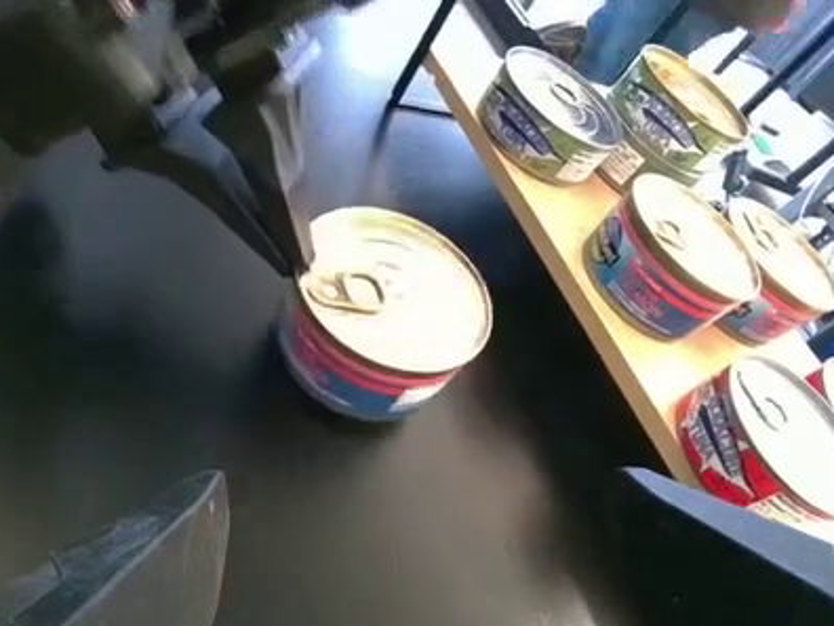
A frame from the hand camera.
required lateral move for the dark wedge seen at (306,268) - left
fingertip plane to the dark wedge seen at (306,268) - 166 mm
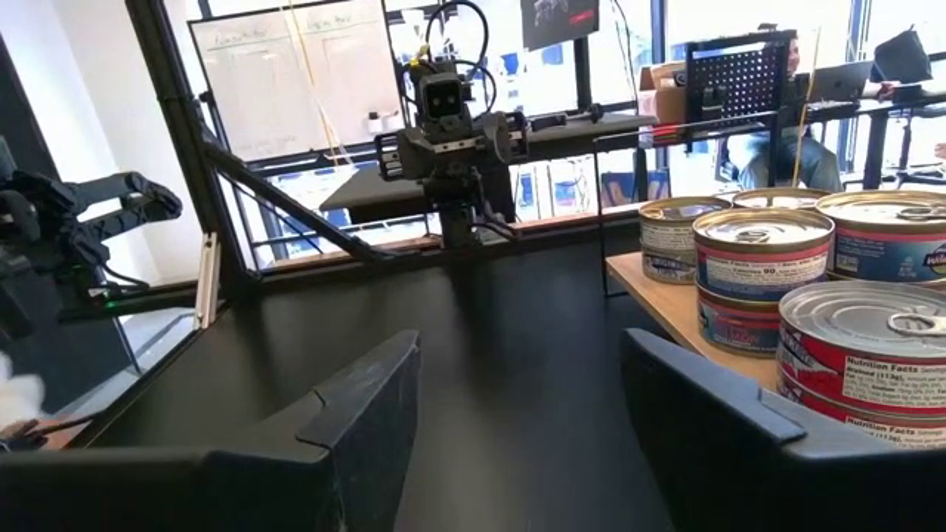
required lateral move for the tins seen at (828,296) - right
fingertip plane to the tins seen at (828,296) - 148 mm
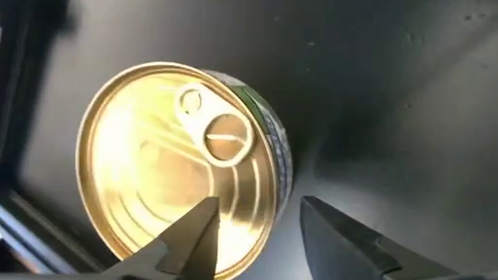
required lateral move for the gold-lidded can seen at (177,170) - left
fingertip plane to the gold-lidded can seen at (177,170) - 9 mm
